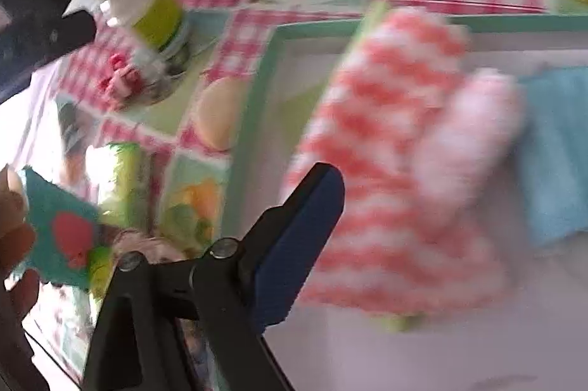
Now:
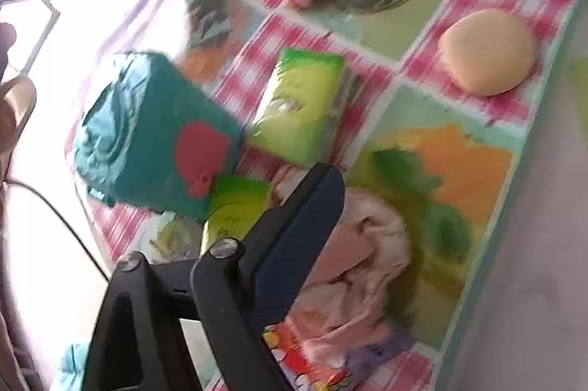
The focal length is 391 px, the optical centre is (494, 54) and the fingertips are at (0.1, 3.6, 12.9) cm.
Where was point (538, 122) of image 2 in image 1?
[238, 165]
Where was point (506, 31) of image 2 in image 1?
[228, 94]
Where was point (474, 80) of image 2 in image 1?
[214, 139]
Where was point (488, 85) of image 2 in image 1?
[223, 141]
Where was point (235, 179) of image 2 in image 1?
[100, 250]
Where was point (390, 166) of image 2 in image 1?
[178, 217]
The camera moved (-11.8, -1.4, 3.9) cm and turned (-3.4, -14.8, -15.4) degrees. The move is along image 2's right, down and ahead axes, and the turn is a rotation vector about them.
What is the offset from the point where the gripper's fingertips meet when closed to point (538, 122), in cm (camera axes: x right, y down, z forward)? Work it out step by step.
Match in image 1: (238, 165)
Lens distortion: too large to triangulate
Estimated depth: about 17.9 cm
Right of the camera = (x - centre x) * depth / focal length = (538 - 494) * 17.9 / 391 = 2.0 cm
Down from the camera = (y - centre y) * depth / focal length = (122 - 54) * 17.9 / 391 = 3.1 cm
Offset = (right, down, depth) - fingertips = (2.0, 3.1, 17.9) - (0.1, 3.6, 12.9) = (1.9, -0.5, 5.0) cm
Between the fingers? no
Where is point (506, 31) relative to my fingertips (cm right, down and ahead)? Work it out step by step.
Match in image 1: (228, 94)
Lens distortion: too large to triangulate
Estimated depth: about 20.6 cm
Right of the camera = (x - centre x) * depth / focal length = (506 - 494) * 20.6 / 391 = 0.6 cm
Down from the camera = (y - centre y) * depth / focal length = (31 - 54) * 20.6 / 391 = -1.2 cm
Offset = (right, down, depth) - fingertips = (0.6, -1.2, 20.6) - (0.1, 3.6, 12.9) = (0.5, -4.8, 7.7) cm
Between the fingers? no
